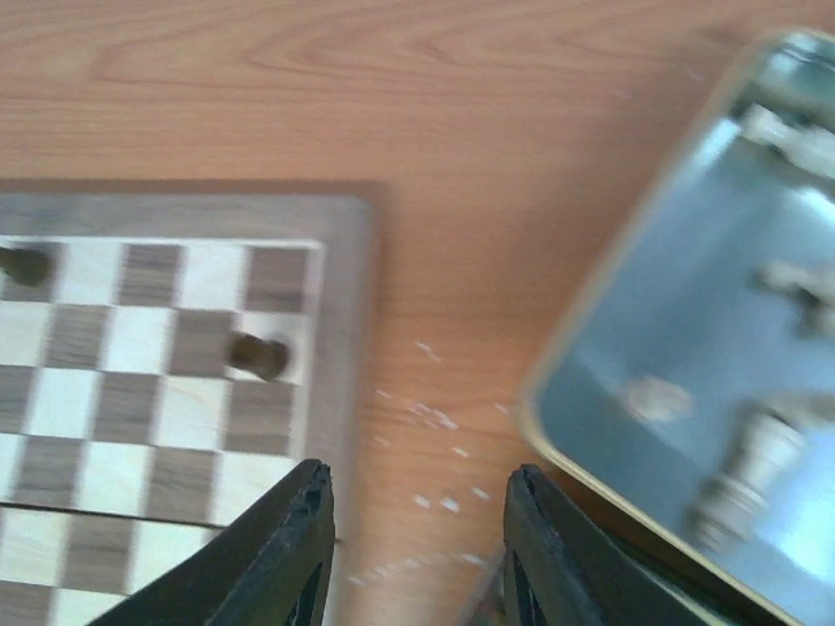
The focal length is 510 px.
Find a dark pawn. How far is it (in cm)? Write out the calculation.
Position in the image: (262, 357)
Opposite edges: (254, 373), (262, 340)
Apparent size = sqrt((262 - 254)^2 + (373 - 340)^2) = 34 px
Physical size ≈ 1.4 cm
Depth = focal length * physical size / apparent size = 510 * 1.4 / 34 = 21.0 cm
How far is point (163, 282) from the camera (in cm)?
23.0
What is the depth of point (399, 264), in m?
0.245
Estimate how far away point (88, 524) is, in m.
0.210
